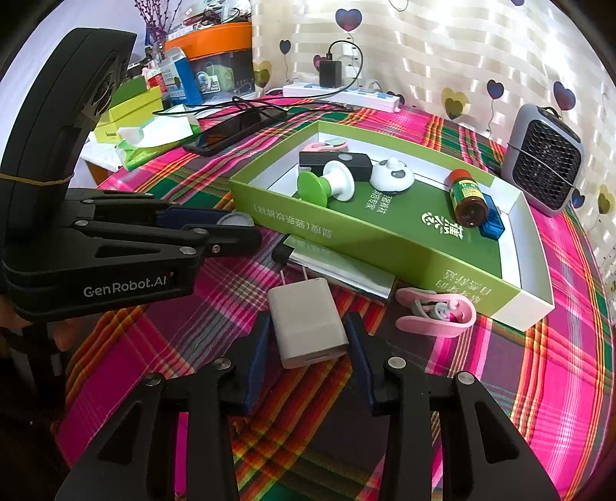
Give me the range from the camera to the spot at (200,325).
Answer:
12.6 cm
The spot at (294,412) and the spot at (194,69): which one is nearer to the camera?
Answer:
the spot at (294,412)
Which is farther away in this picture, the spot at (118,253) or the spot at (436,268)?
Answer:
the spot at (436,268)
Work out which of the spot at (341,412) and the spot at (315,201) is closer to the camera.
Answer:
the spot at (341,412)
